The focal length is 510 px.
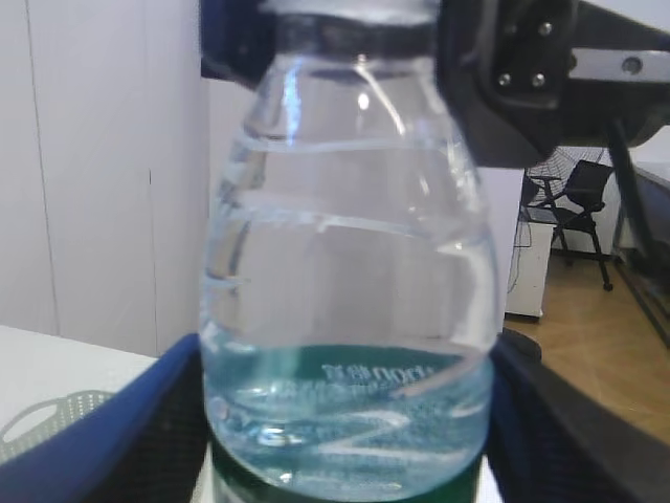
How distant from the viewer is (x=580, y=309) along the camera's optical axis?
9.522 ft

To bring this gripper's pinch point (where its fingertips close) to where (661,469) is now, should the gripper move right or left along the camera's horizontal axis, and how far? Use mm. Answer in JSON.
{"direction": "right", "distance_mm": 40}

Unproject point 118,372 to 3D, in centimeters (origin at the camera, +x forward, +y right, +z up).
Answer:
(85.3, -35.7, -22.7)

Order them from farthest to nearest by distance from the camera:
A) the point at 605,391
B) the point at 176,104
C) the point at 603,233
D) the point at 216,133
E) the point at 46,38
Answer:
the point at 603,233 → the point at 605,391 → the point at 216,133 → the point at 176,104 → the point at 46,38

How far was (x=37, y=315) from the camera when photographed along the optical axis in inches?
51.54

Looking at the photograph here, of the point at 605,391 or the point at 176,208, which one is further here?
the point at 605,391

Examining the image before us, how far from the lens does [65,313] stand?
140.0 centimetres

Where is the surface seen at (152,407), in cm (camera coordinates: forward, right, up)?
(8.7, -3.1, -2.9)

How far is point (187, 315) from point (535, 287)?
1.74m

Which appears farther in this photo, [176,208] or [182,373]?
[176,208]

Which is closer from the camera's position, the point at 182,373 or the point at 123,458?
the point at 123,458

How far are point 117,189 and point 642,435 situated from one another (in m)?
1.59

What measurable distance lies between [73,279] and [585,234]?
10.642ft

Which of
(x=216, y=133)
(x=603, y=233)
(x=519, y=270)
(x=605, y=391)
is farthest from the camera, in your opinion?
(x=603, y=233)

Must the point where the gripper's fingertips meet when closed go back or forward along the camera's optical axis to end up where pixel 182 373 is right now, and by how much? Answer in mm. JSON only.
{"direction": "back", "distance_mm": 22}

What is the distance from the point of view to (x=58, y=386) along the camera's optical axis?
80.5 cm

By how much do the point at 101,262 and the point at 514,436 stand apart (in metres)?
1.57

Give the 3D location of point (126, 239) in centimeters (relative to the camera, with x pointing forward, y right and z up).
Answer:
(158.1, -64.2, -1.5)

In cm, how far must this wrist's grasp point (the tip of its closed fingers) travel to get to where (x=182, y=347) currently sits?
3.7

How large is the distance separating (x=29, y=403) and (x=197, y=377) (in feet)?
2.65

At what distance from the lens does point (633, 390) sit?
2.12 meters

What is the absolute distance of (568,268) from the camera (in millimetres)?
3604

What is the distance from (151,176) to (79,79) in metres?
0.40

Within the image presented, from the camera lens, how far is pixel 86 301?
1.47m

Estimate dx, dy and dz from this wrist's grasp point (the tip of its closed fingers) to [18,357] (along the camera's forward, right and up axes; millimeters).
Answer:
(763, -543, -178)

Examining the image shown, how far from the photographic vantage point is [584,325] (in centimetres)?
270.4

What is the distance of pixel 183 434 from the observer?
100mm
